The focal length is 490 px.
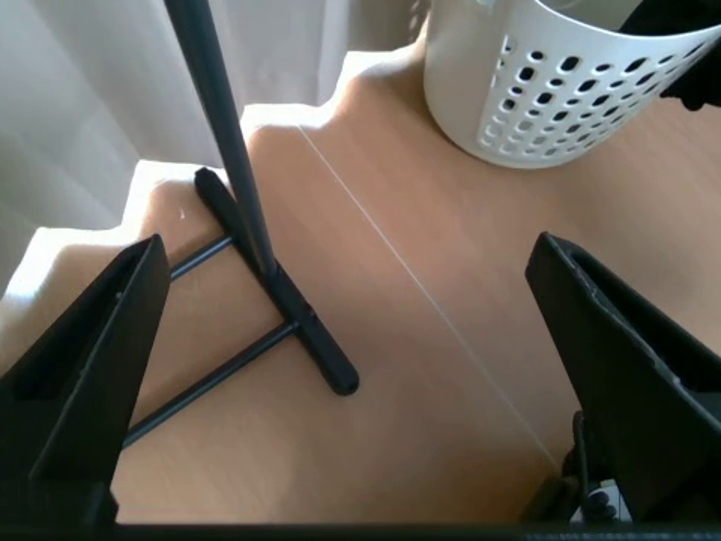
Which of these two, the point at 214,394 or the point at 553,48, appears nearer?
the point at 553,48

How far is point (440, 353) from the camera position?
727 millimetres

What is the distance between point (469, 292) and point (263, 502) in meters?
0.419

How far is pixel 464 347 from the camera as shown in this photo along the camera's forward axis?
2.404 feet

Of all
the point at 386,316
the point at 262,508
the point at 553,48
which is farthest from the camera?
the point at 386,316

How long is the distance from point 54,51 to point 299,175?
39.1cm

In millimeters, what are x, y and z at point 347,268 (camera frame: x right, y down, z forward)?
(-22, -4, 757)

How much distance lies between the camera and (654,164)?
0.855 m

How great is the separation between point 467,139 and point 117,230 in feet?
1.862

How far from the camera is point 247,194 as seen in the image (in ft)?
1.481

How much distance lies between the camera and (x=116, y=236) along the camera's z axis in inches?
29.22

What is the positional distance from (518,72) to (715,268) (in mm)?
474

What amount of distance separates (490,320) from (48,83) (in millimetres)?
642

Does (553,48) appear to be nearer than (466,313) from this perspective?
Yes

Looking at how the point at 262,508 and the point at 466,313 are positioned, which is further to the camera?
the point at 466,313

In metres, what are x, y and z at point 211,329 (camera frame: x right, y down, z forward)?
(-0.221, 0.087, 0.707)

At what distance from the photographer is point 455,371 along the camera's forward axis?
72.0 centimetres

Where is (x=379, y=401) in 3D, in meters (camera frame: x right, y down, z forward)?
(0.024, 0.185, 0.698)

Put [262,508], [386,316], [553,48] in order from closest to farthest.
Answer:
[553,48] → [262,508] → [386,316]

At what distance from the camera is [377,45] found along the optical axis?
0.837 meters

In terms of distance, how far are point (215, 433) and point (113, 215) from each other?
0.349 m

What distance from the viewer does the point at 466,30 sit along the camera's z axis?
612mm

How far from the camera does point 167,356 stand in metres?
0.691
